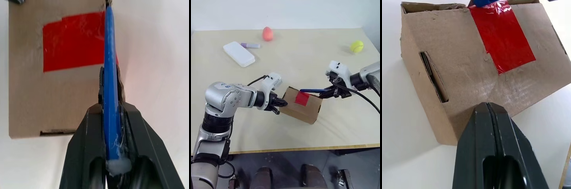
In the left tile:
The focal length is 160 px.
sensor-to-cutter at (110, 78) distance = 3.1in
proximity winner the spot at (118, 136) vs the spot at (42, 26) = the spot at (118, 136)
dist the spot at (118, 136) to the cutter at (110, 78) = 1.1in
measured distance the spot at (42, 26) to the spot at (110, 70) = 3.7in
